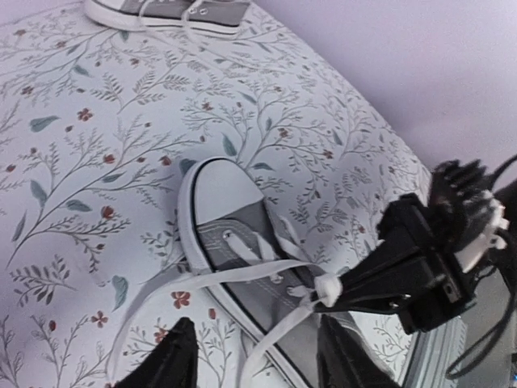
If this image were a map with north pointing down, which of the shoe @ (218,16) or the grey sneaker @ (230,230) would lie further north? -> the grey sneaker
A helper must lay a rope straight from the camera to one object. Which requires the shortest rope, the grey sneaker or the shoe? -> the grey sneaker
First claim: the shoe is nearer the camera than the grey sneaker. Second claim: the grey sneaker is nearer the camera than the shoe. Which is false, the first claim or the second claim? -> the first claim
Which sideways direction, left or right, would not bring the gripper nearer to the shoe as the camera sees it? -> right
